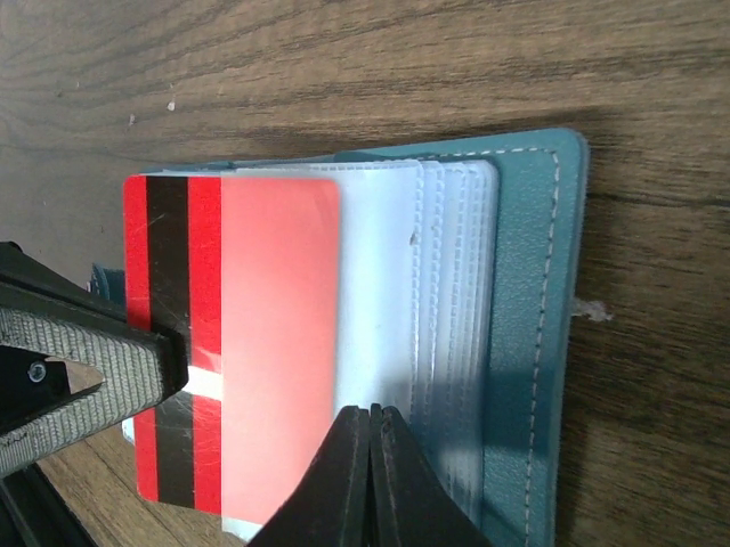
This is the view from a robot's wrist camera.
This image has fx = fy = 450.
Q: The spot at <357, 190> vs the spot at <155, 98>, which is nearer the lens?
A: spot at <357, 190>
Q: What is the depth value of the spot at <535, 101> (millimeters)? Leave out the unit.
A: 84
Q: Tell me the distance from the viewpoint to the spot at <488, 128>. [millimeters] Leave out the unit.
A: 90
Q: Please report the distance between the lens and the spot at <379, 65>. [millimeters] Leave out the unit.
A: 108
